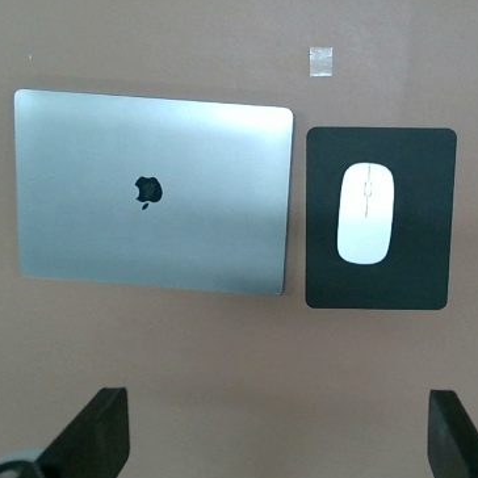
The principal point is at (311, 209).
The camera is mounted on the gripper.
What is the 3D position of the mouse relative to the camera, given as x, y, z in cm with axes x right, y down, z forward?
6.2, -2.0, 56.6
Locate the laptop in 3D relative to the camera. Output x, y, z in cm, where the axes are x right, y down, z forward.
-18.4, -2.0, 56.4
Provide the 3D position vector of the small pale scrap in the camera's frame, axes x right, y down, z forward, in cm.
1.0, -16.6, 54.2
